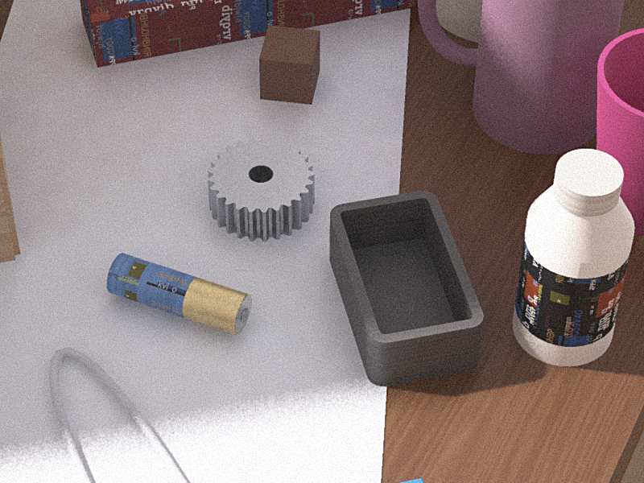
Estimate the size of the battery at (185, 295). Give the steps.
True size ~ 7.3 cm
Opposite edges: (110, 270), (248, 316)
Size in pixels = sqrt((248 - 110)**2 + (316 - 270)**2) = 145 px
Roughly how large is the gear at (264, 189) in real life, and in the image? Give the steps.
True size ~ 5.4 cm
Opposite edges: (208, 189), (314, 189)
Size in pixels = 314 - 208 = 106 px
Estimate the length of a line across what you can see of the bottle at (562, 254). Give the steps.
True size ~ 4.9 cm
Opposite edges: (522, 248), (627, 266)
Size in pixels = sqrt((627 - 522)**2 + (266 - 248)**2) = 107 px
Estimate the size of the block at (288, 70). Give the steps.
True size ~ 4.1 cm
Opposite edges: (285, 101), (293, 28)
Size in pixels = sqrt((293 - 285)**2 + (101 - 28)**2) = 73 px
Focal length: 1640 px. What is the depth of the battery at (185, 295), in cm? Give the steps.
Distance from the camera = focal length * true size / size in pixels = 1640 * 7.3 / 145 = 82.6 cm
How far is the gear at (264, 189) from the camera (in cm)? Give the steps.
Distance from the camera = focal length * true size / size in pixels = 1640 * 5.4 / 106 = 83.5 cm
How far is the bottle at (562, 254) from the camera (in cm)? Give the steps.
Distance from the camera = focal length * true size / size in pixels = 1640 * 4.9 / 107 = 75.1 cm
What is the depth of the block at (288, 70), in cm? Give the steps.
Distance from the camera = focal length * true size / size in pixels = 1640 * 4.1 / 73 = 92.1 cm
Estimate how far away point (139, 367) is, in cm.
79.0
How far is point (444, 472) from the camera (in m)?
0.75
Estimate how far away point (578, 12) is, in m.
0.82
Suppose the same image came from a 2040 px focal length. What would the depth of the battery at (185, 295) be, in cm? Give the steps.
Distance from the camera = focal length * true size / size in pixels = 2040 * 7.3 / 145 = 102.7 cm
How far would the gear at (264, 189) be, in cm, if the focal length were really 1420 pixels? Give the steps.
Distance from the camera = focal length * true size / size in pixels = 1420 * 5.4 / 106 = 72.3 cm
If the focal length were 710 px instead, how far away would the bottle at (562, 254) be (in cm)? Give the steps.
Distance from the camera = focal length * true size / size in pixels = 710 * 4.9 / 107 = 32.5 cm
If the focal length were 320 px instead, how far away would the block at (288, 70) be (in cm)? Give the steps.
Distance from the camera = focal length * true size / size in pixels = 320 * 4.1 / 73 = 18.0 cm
